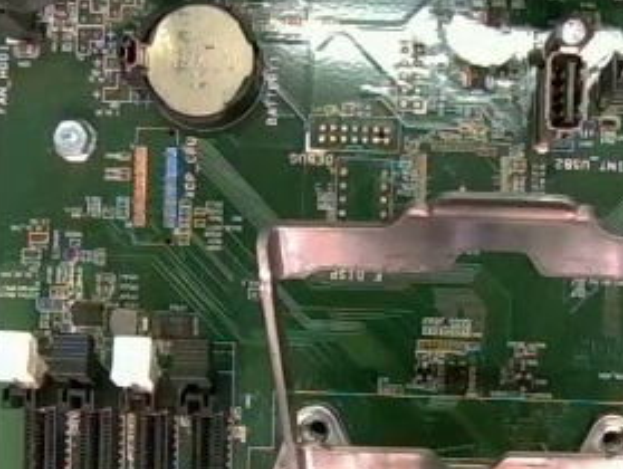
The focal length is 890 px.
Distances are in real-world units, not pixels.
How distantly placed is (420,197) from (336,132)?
20 mm

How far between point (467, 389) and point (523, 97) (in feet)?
0.183

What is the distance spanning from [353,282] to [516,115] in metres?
0.044

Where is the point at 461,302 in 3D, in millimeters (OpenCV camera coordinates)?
(28, 13, 164)

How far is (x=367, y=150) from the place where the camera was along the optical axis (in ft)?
0.558

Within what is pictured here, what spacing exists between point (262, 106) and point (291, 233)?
5.9 cm

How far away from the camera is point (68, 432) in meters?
0.166

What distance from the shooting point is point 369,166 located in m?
0.170

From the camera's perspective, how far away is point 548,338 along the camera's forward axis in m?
0.162

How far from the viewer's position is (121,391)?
16.4 cm

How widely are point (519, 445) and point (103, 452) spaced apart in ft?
0.254

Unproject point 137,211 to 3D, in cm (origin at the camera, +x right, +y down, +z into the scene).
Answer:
(-3.2, -0.4, 17.3)

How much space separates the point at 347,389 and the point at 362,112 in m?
0.052

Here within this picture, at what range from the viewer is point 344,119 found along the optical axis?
171 mm

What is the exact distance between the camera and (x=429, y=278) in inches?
6.37

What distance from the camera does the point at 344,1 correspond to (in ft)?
0.570

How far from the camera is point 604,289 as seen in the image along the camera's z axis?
0.162 meters

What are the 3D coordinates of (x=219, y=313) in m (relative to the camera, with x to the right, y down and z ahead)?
(-0.017, 0.015, 0.169)
